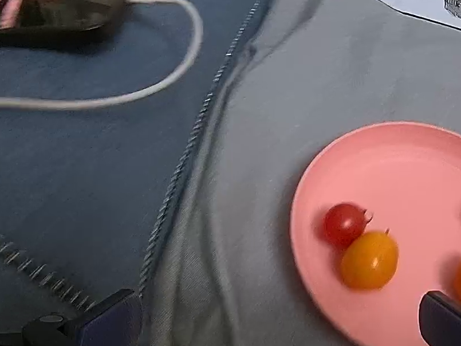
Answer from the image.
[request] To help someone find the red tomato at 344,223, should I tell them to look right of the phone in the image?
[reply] yes
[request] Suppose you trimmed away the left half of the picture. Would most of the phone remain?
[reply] no
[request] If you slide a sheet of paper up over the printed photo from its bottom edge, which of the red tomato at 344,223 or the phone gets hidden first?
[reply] the red tomato
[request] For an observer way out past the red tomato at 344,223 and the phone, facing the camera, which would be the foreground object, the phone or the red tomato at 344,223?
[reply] the red tomato
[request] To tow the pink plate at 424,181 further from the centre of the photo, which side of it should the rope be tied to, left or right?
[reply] right
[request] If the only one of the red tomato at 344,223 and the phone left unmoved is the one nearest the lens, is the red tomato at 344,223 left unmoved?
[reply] no
